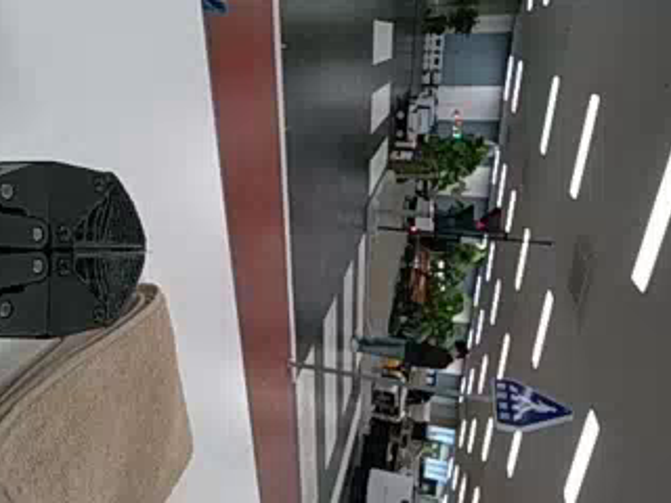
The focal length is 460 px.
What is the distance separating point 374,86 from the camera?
6.385 m

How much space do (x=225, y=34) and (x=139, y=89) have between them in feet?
6.925

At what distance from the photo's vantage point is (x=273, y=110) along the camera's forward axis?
2932mm

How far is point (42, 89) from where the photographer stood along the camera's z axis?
261mm

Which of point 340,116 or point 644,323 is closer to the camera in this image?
point 644,323

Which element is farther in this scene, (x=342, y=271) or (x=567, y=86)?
(x=567, y=86)

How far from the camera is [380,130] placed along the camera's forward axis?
715.1 cm

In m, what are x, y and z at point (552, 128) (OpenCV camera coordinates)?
(3.452, -1.967, 7.548)

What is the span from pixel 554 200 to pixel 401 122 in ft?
11.185

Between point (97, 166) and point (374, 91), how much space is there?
21.420 feet

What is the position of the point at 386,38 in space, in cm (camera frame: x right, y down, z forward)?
(76.6, -323.8, 695.2)

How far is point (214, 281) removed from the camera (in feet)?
1.656

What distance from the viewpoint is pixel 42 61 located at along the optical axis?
0.259 m

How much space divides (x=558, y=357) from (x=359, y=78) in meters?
4.149

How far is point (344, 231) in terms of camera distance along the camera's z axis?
5329 mm

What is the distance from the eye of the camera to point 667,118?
3753 mm

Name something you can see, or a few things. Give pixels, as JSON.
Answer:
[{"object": "towel", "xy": [103, 420]}]

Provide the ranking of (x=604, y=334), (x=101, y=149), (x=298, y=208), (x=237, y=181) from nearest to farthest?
(x=101, y=149) < (x=237, y=181) < (x=298, y=208) < (x=604, y=334)
